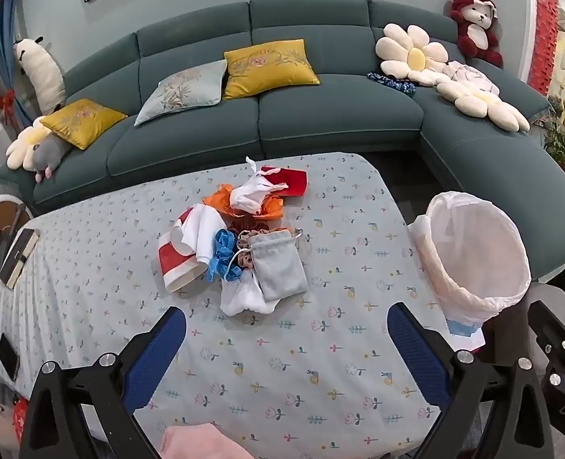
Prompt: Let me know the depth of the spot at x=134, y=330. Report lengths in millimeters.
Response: 323mm

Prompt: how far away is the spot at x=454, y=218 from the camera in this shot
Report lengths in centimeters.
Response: 42.9cm

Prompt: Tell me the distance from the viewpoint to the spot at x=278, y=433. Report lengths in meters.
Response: 0.223m

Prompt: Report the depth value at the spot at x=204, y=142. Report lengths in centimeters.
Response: 88.0cm

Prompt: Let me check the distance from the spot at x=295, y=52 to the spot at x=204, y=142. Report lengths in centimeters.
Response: 65.0cm

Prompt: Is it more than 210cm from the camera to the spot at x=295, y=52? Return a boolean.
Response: False

